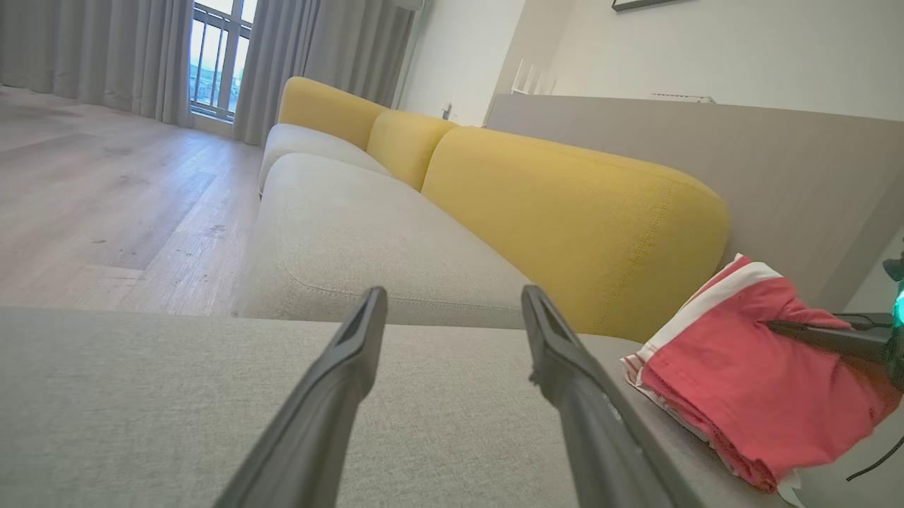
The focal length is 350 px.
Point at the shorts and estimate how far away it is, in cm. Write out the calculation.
Pixel: (741, 382)
Opposite edges: (708, 440), (822, 309)
Span in the image = sqrt((822 - 708)**2 + (440 - 309)**2) = 174 px
Physical span ~ 15.3 cm
Depth = focal length * physical span / span in the image = 350 * 15.3 / 174 = 30.8 cm
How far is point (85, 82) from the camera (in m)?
2.403
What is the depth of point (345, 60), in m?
3.071
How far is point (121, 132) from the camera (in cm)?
201.6
